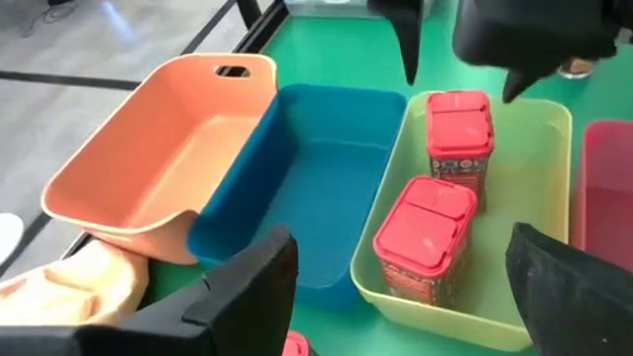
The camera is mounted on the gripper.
To make the centring error on the yellow-green tray located at <542, 134> worse, should the camera be rotated right or left?
a) right b) left
=> b
Facing the same way as the lens, would the yellow-green tray located at <542, 134> be off to your right or left?
a) left b) right
=> b
